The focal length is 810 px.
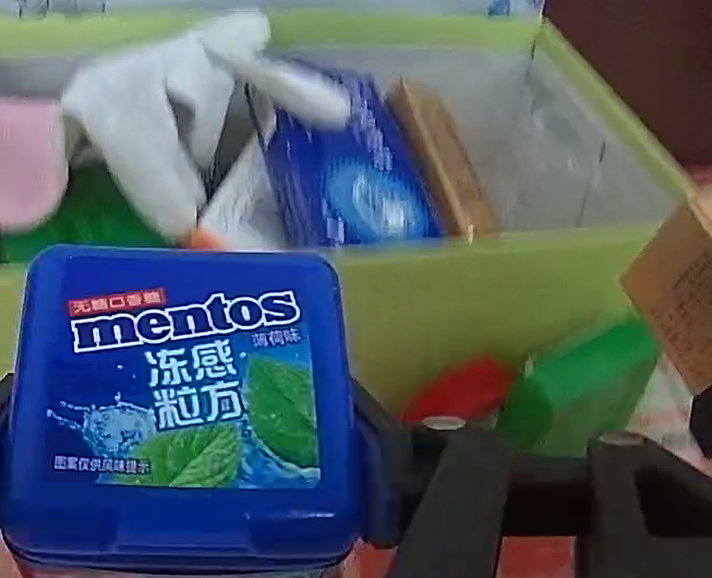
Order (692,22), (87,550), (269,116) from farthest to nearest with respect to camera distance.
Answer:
(692,22)
(269,116)
(87,550)

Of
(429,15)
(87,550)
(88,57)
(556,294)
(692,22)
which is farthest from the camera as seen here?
(692,22)

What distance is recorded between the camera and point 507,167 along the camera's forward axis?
424 millimetres

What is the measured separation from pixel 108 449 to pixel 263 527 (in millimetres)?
23

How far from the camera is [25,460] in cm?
10.1

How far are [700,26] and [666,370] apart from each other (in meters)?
0.204

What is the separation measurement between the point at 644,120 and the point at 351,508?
0.406 meters

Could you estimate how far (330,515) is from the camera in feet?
0.360

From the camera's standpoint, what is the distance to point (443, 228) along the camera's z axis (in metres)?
0.302

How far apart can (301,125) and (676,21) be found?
0.817 feet

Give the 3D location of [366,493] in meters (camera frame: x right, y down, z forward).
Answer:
(0.002, 0.029, 0.114)

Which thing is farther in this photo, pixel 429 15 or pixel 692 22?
pixel 692 22

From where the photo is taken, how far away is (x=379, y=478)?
0.111 meters

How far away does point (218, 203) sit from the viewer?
28.1cm

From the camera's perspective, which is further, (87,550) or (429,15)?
(429,15)

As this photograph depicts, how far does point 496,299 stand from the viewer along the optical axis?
26.1 centimetres

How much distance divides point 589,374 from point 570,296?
0.094ft

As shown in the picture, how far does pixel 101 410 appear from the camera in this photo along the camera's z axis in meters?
0.106

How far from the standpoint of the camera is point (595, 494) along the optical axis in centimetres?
9.1

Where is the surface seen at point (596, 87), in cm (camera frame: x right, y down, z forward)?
(11.0, -8.5, 34.4)

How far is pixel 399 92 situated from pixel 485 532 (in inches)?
10.83

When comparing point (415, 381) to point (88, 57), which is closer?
point (415, 381)

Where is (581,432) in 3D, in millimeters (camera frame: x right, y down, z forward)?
(79, 50, 272)
